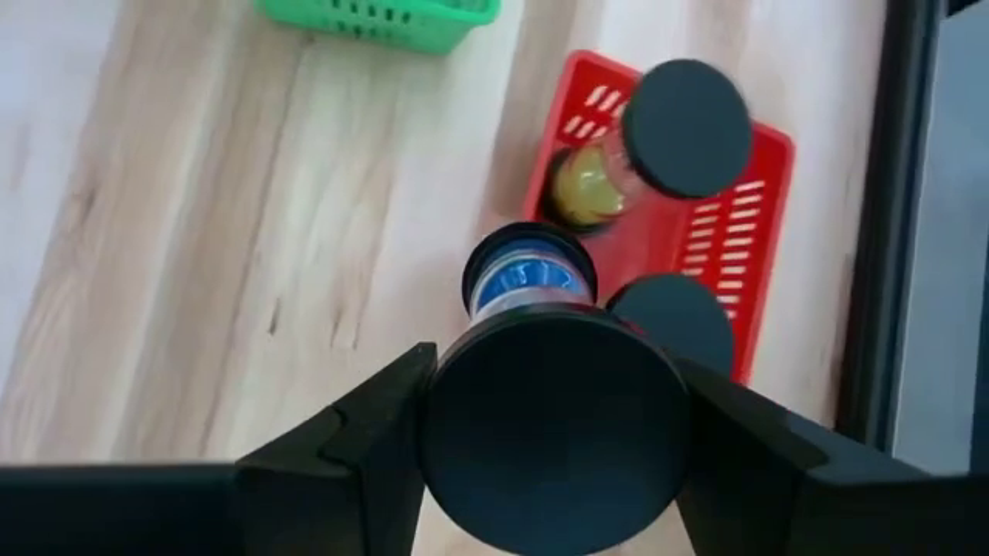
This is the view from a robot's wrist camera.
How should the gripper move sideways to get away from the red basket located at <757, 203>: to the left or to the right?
left
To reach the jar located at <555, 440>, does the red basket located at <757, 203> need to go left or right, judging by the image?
left
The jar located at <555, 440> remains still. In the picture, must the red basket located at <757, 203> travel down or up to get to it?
down
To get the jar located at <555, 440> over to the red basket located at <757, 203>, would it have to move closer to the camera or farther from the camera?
farther
